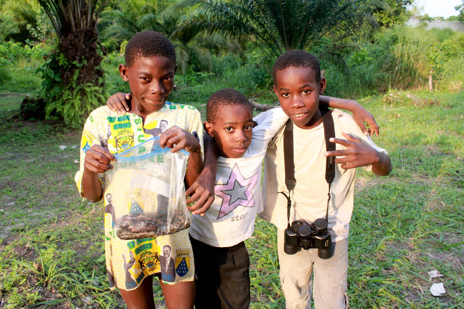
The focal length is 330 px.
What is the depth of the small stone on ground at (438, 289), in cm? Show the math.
Edges: (429, 290), (445, 290)
Real size ≈ 10.6 cm
Size in pixels = 445 − 429 = 16 px
Depth = focal length × real size / size in pixels = 330 × 10.6 / 16 = 218.6 cm
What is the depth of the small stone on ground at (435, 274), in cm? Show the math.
Edges: (429, 277), (442, 274)
Real size ≈ 9.2 cm
Size in pixels = √((442 − 429)² + (277 − 274)²) = 13 px
Depth = focal length × real size / size in pixels = 330 × 9.2 / 13 = 233.5 cm
